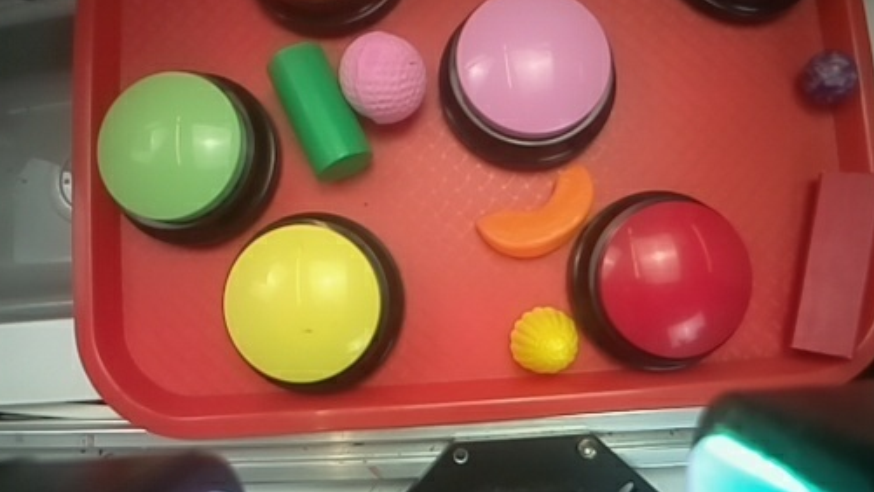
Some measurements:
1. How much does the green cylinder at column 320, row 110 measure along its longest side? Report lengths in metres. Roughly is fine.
At full length, the green cylinder at column 320, row 110 measures close to 0.06 m.
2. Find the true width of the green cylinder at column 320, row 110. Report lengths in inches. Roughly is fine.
The green cylinder at column 320, row 110 is approximately 1 in in width.
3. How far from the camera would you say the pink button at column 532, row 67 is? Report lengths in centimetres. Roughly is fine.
In camera coordinates, the pink button at column 532, row 67 has a depth of 26 cm.
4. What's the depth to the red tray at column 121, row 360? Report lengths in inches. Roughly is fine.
In camera coordinates, the red tray at column 121, row 360 has a depth of 11 in.
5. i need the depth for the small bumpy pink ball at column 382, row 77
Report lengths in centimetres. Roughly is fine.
Measured from the camera, the small bumpy pink ball at column 382, row 77 is 26 cm away.
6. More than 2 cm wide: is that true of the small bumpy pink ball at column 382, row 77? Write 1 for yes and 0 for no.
1
